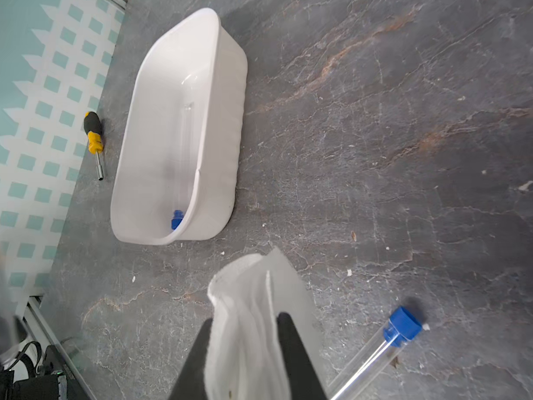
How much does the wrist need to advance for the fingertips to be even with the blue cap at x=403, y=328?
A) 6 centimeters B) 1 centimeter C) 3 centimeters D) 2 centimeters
A

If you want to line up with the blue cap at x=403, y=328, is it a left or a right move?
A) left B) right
B

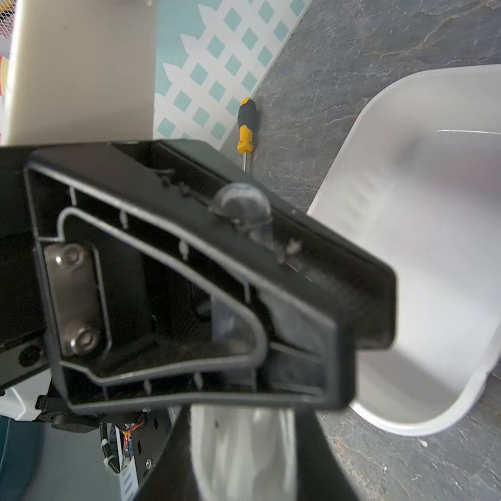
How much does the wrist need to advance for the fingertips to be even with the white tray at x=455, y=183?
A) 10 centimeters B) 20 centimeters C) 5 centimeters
B

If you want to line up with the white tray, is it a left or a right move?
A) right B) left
A

